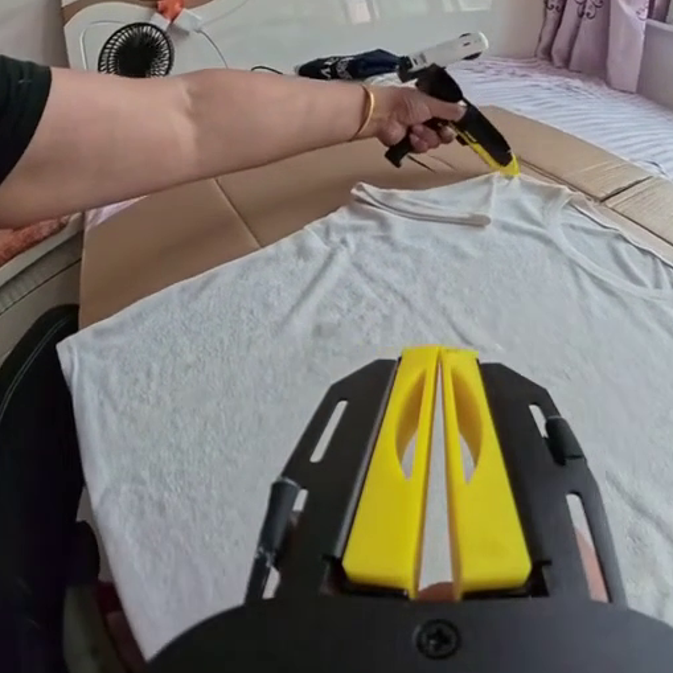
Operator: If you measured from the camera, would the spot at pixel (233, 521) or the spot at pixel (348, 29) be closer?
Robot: the spot at pixel (233, 521)
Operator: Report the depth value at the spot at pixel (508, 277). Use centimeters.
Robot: 47.4 centimetres
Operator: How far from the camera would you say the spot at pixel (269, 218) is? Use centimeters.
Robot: 65.9 centimetres
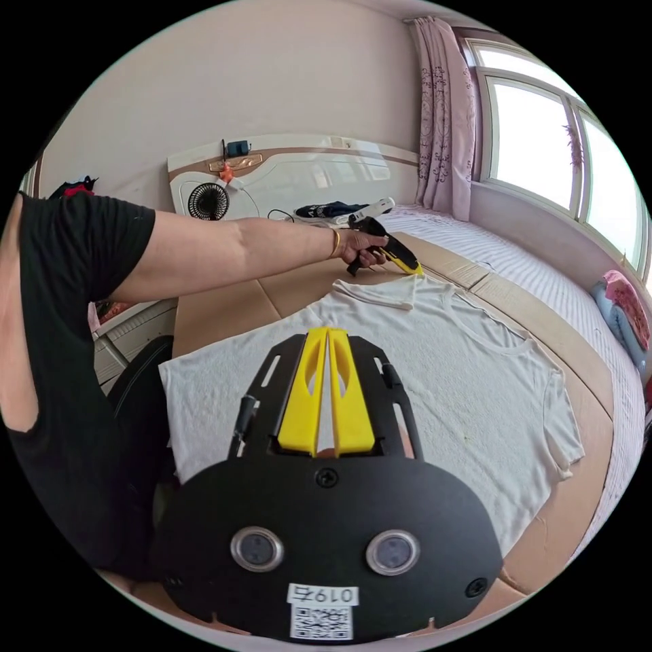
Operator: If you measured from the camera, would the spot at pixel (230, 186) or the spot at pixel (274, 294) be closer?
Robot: the spot at pixel (274, 294)
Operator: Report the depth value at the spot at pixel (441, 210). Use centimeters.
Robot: 183.3 centimetres
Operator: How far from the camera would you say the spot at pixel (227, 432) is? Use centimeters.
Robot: 29.9 centimetres
